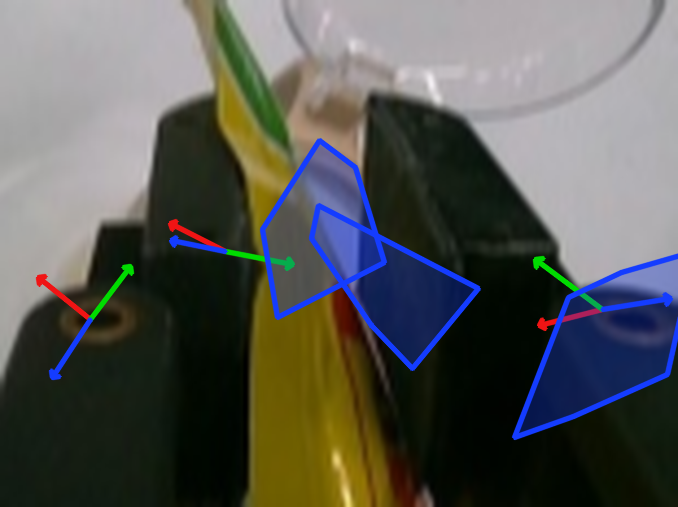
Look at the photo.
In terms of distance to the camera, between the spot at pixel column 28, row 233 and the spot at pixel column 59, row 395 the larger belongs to the spot at pixel column 28, row 233.
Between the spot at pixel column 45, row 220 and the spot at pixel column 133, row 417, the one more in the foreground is the spot at pixel column 133, row 417.
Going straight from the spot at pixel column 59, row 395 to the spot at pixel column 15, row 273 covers 24 cm.
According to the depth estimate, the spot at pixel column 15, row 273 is 29 cm from the camera.
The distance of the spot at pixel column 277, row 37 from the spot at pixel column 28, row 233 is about 12 cm.
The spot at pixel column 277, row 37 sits 35 cm from the camera.
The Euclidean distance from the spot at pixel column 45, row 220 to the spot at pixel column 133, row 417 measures 25 cm.
